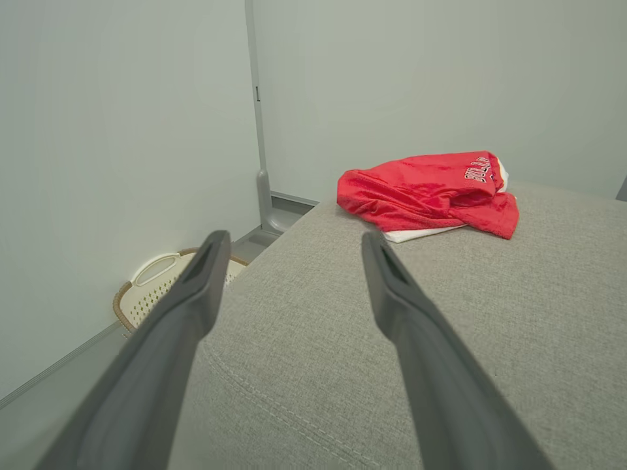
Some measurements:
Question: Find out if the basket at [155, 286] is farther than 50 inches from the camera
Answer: Nope.

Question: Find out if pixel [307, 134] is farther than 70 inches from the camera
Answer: Nope.

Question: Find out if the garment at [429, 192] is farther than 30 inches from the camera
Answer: Nope.

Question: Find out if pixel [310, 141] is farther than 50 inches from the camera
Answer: Nope.

